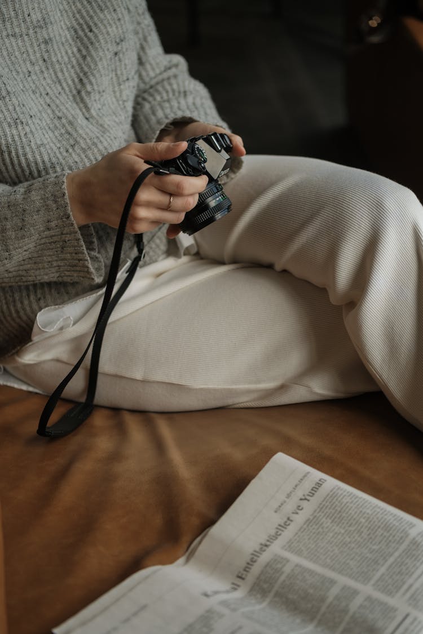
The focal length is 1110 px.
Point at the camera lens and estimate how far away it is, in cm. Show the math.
Location: (207, 208)
Edges: (184, 233), (223, 191)
Size in pixels = sqrt((223 - 184)^2 + (233 - 191)^2) = 57 px
Real size: about 5.8 cm
Depth = focal length * real size / size in pixels = 1110 * 5.8 / 57 = 112.9 cm
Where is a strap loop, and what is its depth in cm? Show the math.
Location: (97, 333)
Edges: (57, 437), (153, 167)
Size in pixels = sqrt((153 - 57)^2 + (437 - 167)^2) = 287 px
Real size: about 29.9 cm
Depth = focal length * real size / size in pixels = 1110 * 29.9 / 287 = 115.6 cm
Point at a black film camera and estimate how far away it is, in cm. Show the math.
Location: (200, 165)
Edges: (203, 228), (204, 136)
Size in pixels = sqrt((204 - 203)^2 + (228 - 136)^2) = 92 px
Real size: about 9.5 cm
Depth = focal length * real size / size in pixels = 1110 * 9.5 / 92 = 114.6 cm
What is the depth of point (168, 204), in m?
1.102
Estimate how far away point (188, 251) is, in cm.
131.2
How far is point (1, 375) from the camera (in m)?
1.278
